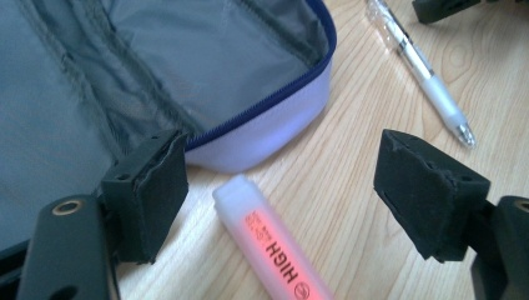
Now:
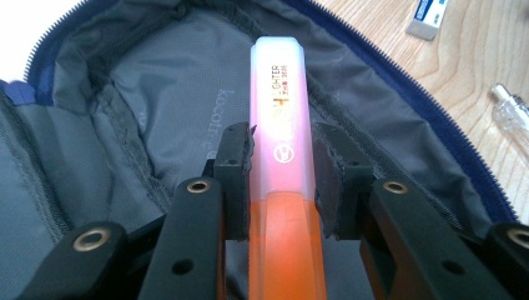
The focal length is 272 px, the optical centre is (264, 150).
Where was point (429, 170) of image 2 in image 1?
[304, 28]
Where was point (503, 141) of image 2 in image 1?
[370, 27]
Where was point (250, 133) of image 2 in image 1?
on the gripper
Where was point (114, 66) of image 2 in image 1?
out of view
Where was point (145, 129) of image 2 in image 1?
[109, 8]
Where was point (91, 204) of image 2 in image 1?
[67, 34]
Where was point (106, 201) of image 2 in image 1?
[78, 39]
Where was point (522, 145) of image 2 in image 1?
[381, 28]
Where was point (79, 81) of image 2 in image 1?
out of view
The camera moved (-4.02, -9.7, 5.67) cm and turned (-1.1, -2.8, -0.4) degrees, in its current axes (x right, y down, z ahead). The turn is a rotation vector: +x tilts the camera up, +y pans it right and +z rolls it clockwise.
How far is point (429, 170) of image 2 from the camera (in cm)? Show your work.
In image 1: (304, 28)
Lens distortion: small
Without the rotation = (304, 28) rotated by (1.1, 2.8, 0.4) degrees = (319, 21)
Disparity in y = 21 - 170 = -149 px
Pixels from centre = 21 - 150 = -129 px
Depth = (focal length * move down - pixels from centre * move ahead) / disparity = (272 * (-9.7) - (-129) * 5.67) / (-149) = (-2638.4 - (-731.43)) / (-149) = -1906.97 / (-149) = 12.8 cm
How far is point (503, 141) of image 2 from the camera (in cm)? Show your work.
In image 1: (370, 27)
Lens distortion: small
Without the rotation = (370, 27) rotated by (1.1, 2.8, 0.4) degrees = (388, 19)
Disparity in y = 19 - 141 = -122 px
Pixels from centre = 19 - 150 = -131 px
Depth = (focal length * move down - pixels from centre * move ahead) / disparity = (272 * (-9.7) - (-131) * 5.67) / (-122) = (-2638.4 - (-742.77)) / (-122) = -1895.63 / (-122) = 15.5 cm
